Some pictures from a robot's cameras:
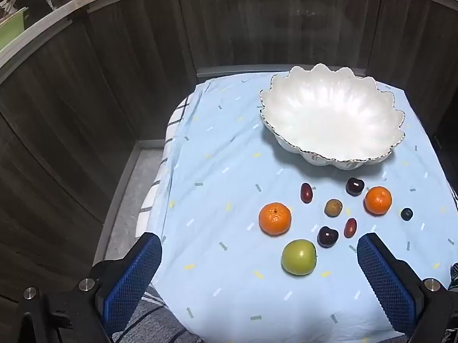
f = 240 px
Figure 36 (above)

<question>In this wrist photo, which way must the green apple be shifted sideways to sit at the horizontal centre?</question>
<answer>Left.</answer>
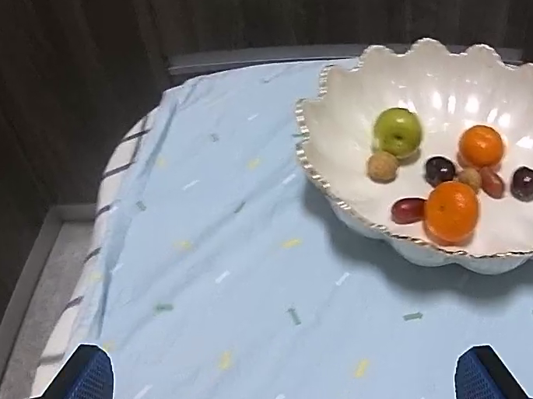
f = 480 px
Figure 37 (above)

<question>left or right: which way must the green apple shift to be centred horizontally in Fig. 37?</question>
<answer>Left.</answer>
